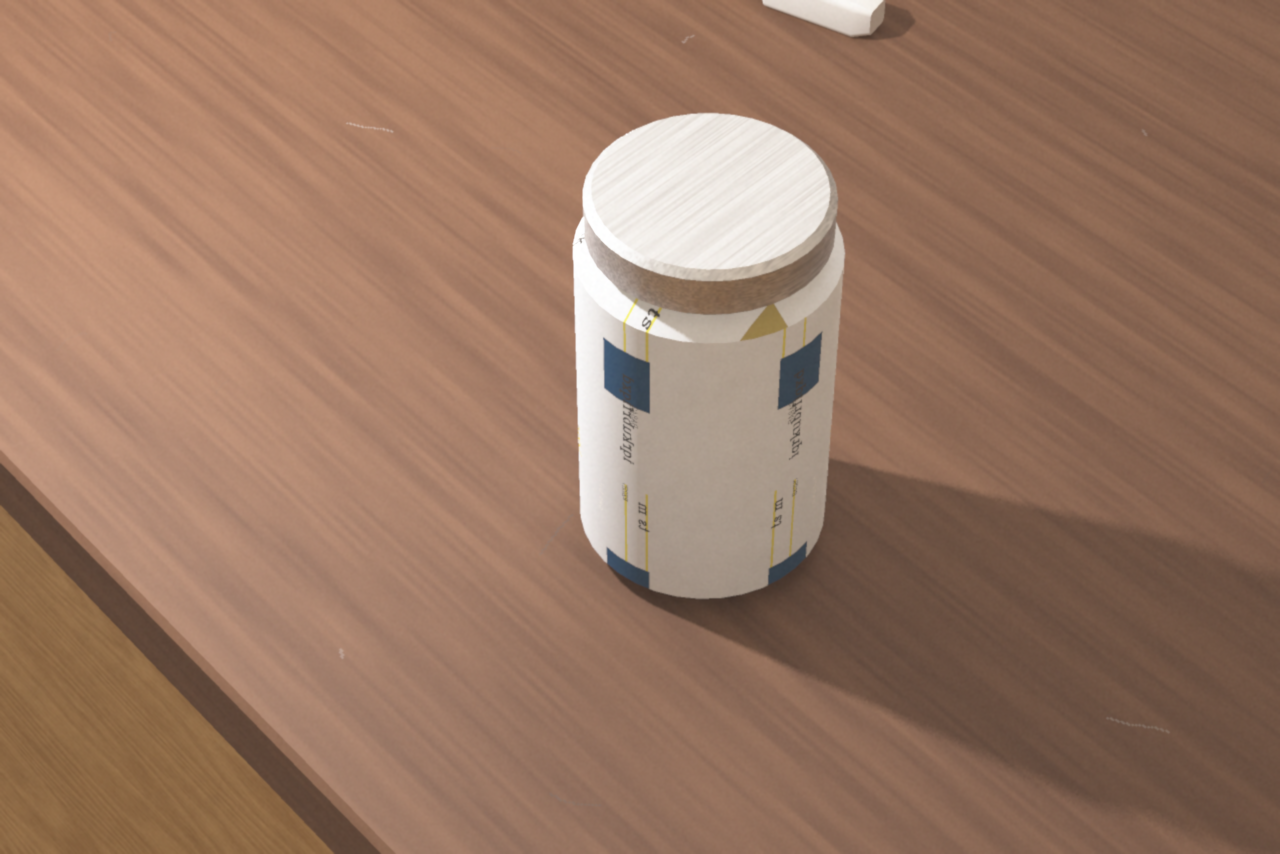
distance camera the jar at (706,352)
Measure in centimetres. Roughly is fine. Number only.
60
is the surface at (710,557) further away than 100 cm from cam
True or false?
false
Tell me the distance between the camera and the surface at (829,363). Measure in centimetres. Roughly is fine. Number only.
63
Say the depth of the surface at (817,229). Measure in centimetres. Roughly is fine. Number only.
60
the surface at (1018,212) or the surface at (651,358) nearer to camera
surface at (651,358)
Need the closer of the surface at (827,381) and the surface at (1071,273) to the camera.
surface at (827,381)
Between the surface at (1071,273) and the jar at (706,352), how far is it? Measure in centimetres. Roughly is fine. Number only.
21
